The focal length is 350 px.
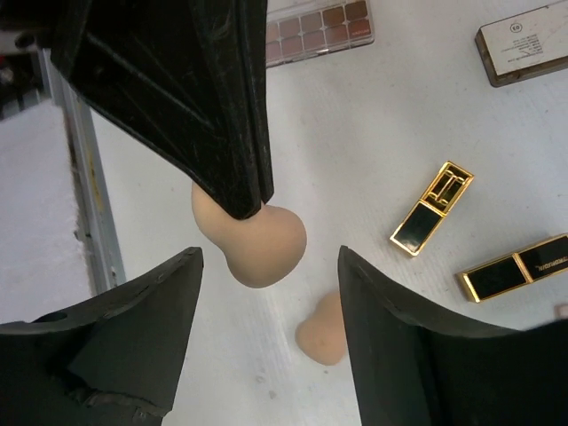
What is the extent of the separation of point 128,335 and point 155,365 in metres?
0.023

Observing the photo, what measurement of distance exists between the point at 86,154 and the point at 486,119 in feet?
1.273

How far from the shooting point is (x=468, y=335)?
2.40 inches

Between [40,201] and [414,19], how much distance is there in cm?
41.3

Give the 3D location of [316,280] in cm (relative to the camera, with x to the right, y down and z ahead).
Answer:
(2.6, 5.2, 28.7)

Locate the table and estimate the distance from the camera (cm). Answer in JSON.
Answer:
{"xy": [373, 133], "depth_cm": 29.8}

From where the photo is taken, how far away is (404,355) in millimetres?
73

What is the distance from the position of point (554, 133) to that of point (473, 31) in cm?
10.9

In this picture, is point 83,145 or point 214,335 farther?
point 83,145

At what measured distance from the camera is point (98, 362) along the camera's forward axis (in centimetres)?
6.7

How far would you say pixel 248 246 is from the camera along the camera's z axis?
138 millimetres

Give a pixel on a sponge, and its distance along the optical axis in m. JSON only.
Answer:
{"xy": [257, 241], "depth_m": 0.137}

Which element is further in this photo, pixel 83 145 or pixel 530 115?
pixel 83 145

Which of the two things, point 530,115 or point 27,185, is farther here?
point 27,185

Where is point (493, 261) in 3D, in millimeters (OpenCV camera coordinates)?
(146, 30, 240)

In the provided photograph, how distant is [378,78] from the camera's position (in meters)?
0.305

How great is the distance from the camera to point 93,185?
36.1cm

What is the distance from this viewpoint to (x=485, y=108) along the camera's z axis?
280mm

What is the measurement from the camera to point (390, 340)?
8.1 cm
